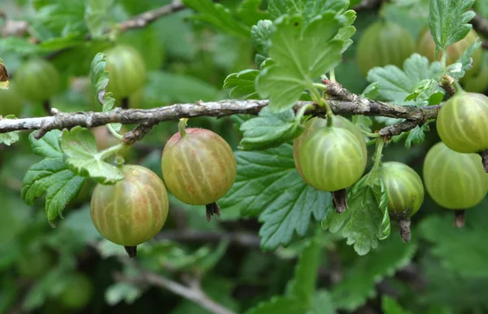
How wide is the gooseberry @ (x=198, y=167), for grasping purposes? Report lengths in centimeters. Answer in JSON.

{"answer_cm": 1.8}

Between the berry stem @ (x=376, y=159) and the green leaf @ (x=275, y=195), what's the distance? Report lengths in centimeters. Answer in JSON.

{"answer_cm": 4.5}

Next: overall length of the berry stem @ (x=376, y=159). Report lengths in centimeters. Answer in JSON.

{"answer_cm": 1.2}

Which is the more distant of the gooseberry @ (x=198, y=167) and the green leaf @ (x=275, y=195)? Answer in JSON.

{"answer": "green leaf"}

